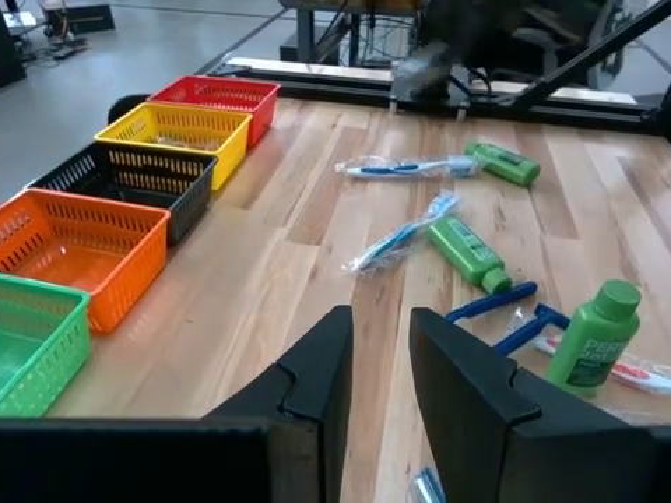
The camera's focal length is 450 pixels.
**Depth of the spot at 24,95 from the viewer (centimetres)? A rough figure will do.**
309

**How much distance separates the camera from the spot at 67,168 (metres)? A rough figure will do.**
0.48

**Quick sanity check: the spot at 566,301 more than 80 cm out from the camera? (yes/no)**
no

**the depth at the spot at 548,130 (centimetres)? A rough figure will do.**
69

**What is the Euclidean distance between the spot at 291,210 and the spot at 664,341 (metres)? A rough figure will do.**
0.37

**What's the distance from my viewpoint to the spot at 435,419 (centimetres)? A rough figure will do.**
9

